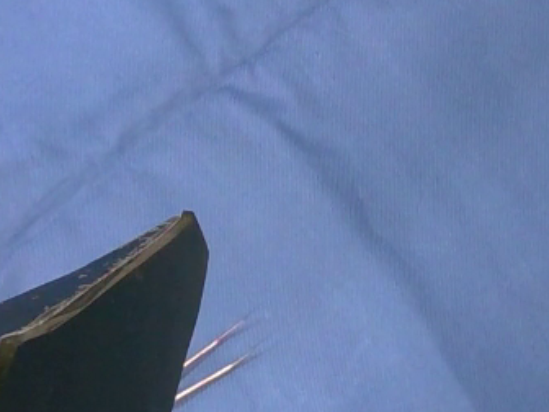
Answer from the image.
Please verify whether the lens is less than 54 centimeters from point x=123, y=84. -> Yes
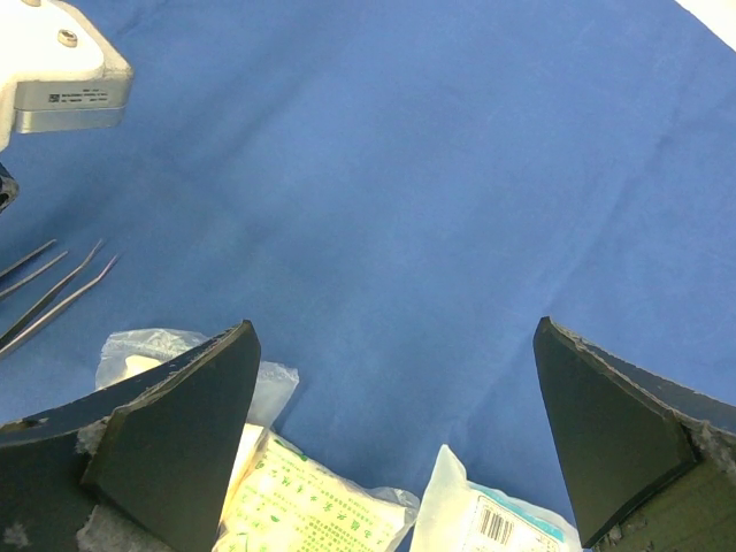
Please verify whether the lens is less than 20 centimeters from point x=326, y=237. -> No
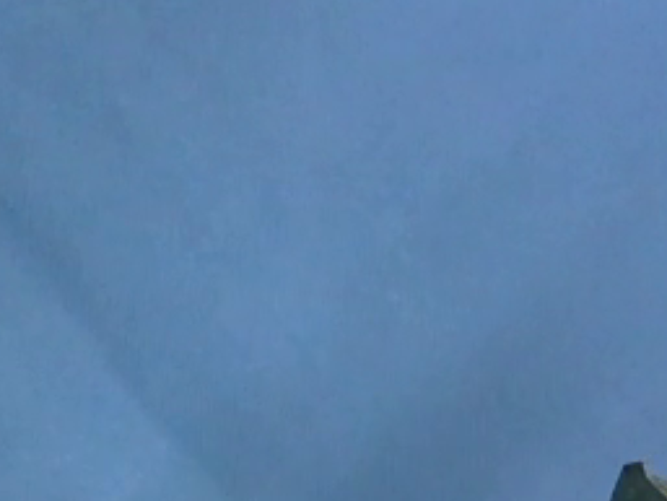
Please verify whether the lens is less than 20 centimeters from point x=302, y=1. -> No
